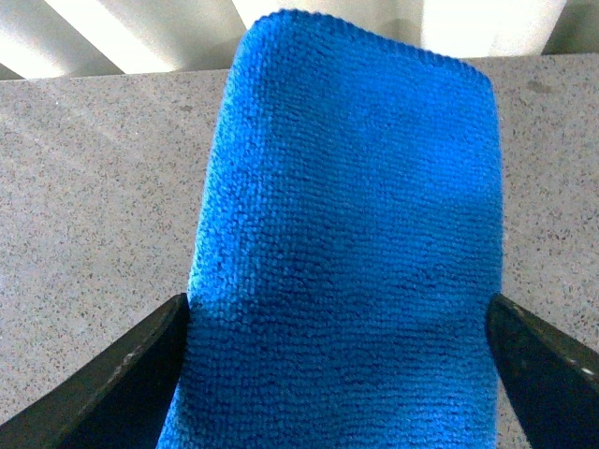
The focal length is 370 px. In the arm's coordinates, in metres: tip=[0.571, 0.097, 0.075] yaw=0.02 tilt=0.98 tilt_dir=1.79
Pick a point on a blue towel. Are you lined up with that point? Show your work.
Blue towel: pixel (347, 187)
Going straight down, the gripper lands at: (331, 308)
Error right in the picture ≈ 0.007 m
Error up in the picture ≈ 0.032 m
Picture right, in the arm's axes = (cos(yaw), sin(yaw)) = (cos(0.02), sin(0.02)) = (1.000, 0.020)
Picture up, in the arm's axes = (-sin(yaw), cos(yaw)) = (-0.020, 1.000)
Move = error right · picture right + error up · picture up = 0.007 · (1.000, 0.020) + 0.032 · (-0.020, 1.000) = (0.006, 0.032) m
Target = tip + move = (0.571, 0.097) + (0.006, 0.032) = (0.577, 0.129) m
Distance to move = √(0.006² + 0.032²) = 0.033 m
Lined up (within 0.02 m)? 0.033 ≥ 0.02, so no
